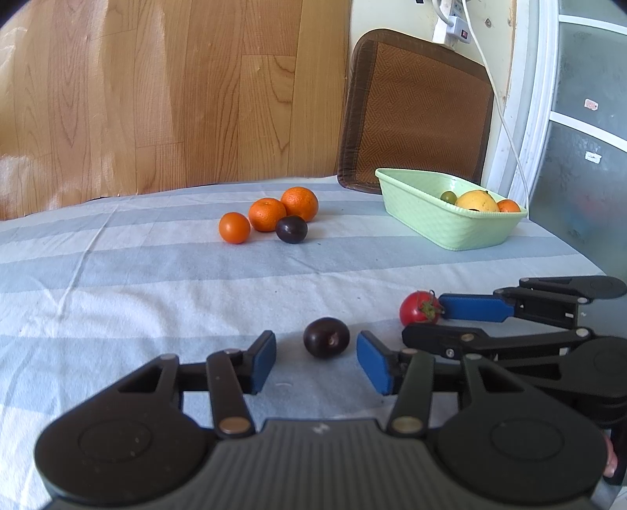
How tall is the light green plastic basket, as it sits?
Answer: Around 2.1 inches
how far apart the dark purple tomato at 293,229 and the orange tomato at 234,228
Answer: Around 2.1 inches
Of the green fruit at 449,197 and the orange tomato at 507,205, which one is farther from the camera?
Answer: The green fruit
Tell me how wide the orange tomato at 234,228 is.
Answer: Around 1.2 inches
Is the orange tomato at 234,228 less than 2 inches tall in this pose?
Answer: Yes
